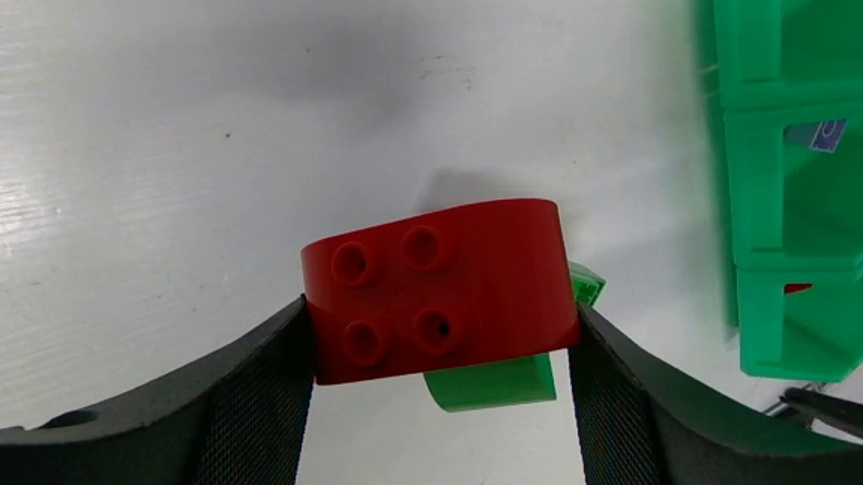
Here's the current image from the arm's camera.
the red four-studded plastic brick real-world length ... 56 mm
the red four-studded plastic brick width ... 31 mm
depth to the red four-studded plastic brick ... 116 mm
